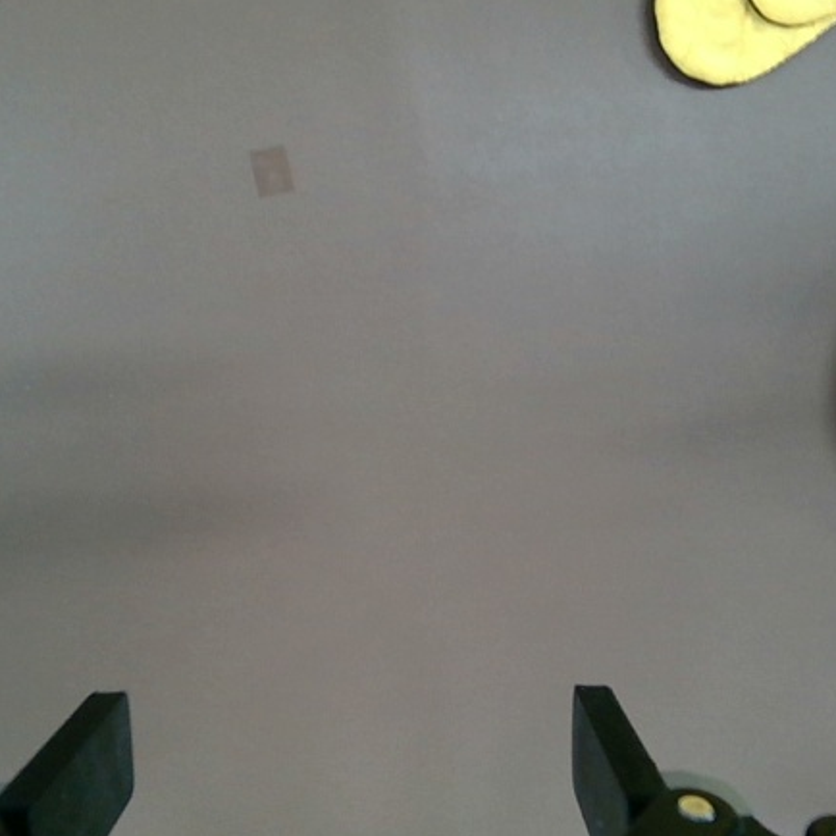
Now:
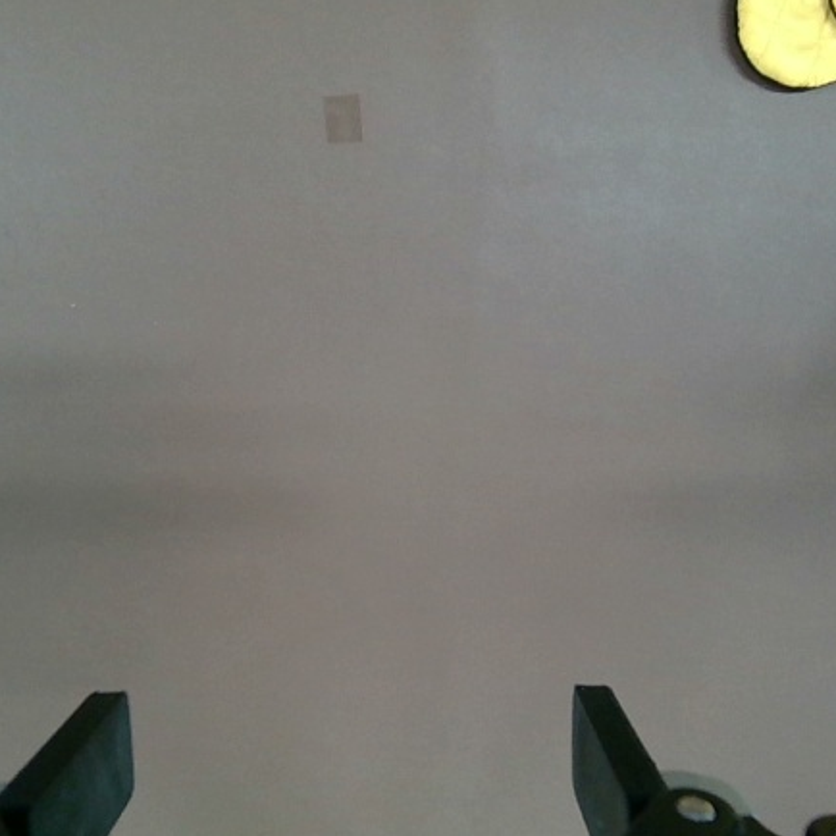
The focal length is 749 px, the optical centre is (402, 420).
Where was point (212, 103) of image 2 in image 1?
[139, 171]
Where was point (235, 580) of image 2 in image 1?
[225, 634]
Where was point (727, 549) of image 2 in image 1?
[709, 547]
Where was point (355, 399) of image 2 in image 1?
[320, 445]
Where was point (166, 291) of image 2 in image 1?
[119, 363]
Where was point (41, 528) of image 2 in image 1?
[27, 607]
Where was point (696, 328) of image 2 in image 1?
[652, 334]
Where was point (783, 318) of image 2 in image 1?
[739, 314]
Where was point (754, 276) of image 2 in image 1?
[704, 276]
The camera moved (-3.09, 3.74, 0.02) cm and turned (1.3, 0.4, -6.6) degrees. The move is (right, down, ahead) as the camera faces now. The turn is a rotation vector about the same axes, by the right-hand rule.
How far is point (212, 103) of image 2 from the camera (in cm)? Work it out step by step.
Same point in image 1: (139, 171)
Lens distortion: small
Corrected for the turn = (139, 171) rotated by (-1.3, -0.4, 6.6) degrees = (164, 161)
Parallax in y = 161 − 103 = 58 px
Pixels from centre = 161 − 420 = -259 px
Depth = (focal length × move down − pixels from centre × move ahead) ÷ parallax = (749 × 3.74 − (-259) × 0.02) ÷ 58 = (2801.26 − (-5.18)) ÷ 58 = 2806.44 ÷ 58 = 48.4 cm
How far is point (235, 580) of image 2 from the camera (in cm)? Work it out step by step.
Same point in image 1: (225, 634)
Lens distortion: small
Corrected for the turn = (225, 634) rotated by (-1.3, -0.4, 6.6) degrees = (194, 631)
Parallax in y = 631 − 580 = 51 px
Pixels from centre = 631 − 420 = 211 px
Depth = (focal length × move down − pixels from centre × move ahead) ÷ parallax = (749 × 3.74 − 211 × 0.02) ÷ 51 = (2801.26 − 4.22) ÷ 51 = 2797.04 ÷ 51 = 54.8 cm
